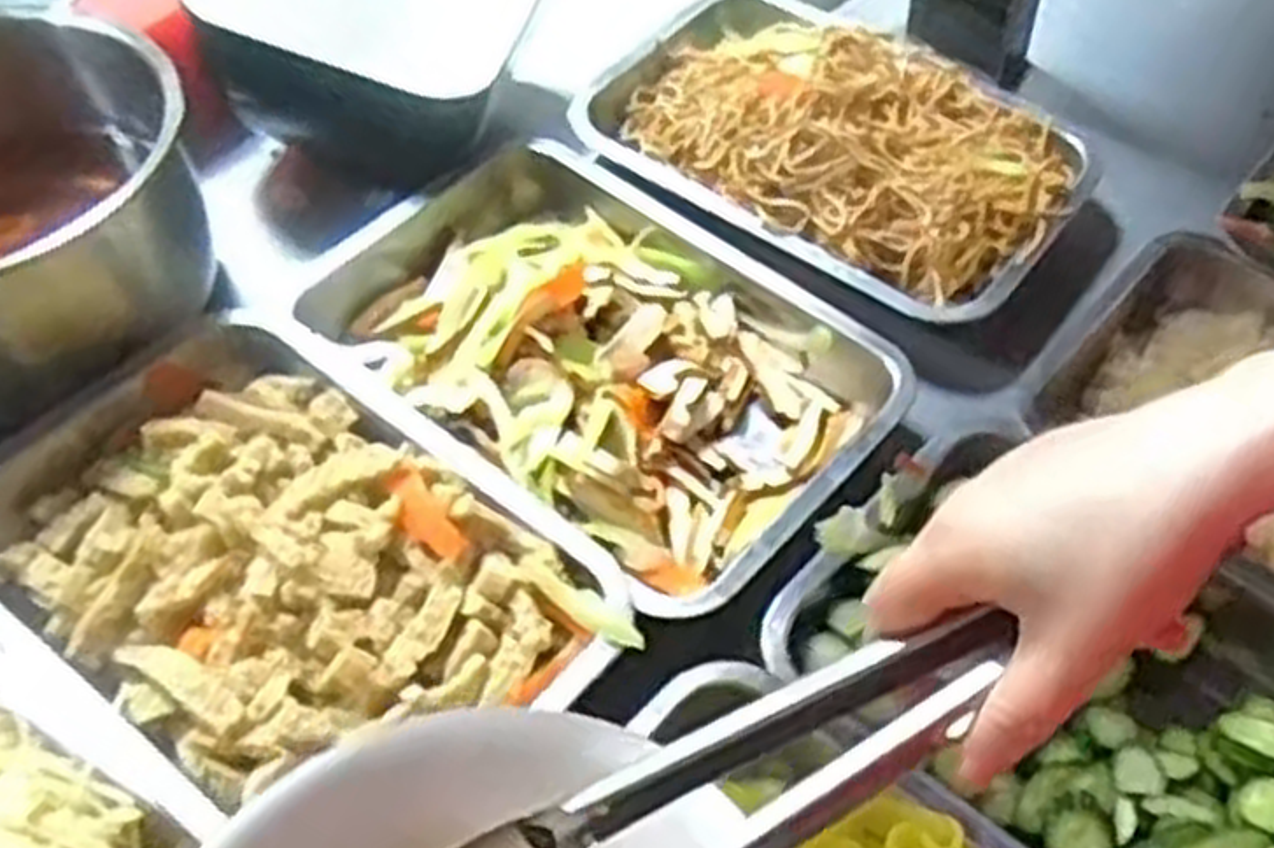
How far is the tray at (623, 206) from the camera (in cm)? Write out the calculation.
Edges: (390, 209), (786, 546)
True size: about 28.1 cm
Size in the image = sqrt((786 - 390)^2 + (546 - 209)^2) = 520 px
Focal length: about 1340 px
Depth = focal length * true size / size in the image = 1340 * 28.1 / 520 = 72.4 cm
